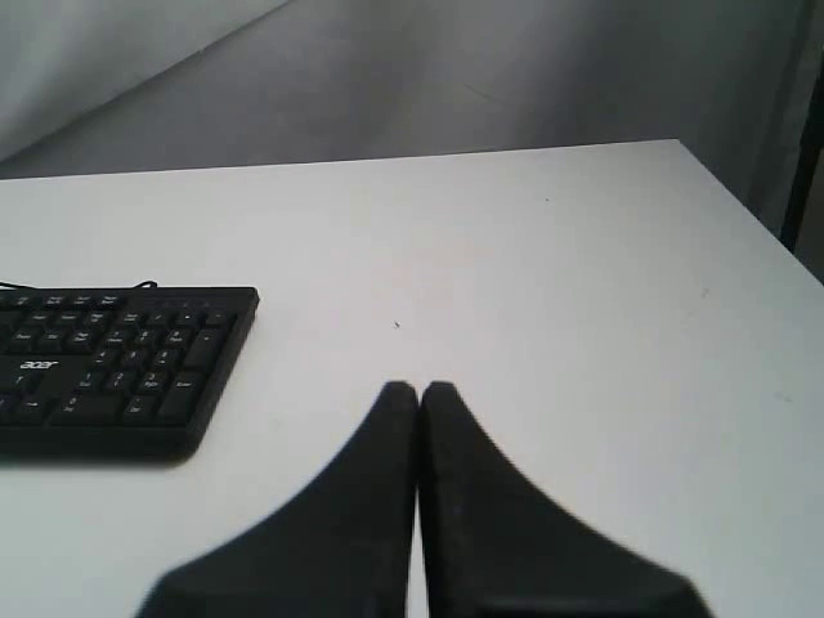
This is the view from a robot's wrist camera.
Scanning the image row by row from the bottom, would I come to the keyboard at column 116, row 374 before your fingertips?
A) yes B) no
B
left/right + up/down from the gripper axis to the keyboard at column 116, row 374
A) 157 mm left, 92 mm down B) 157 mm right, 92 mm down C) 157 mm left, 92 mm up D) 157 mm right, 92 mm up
A
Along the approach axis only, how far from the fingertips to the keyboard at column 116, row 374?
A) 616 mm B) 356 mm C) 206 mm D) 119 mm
C
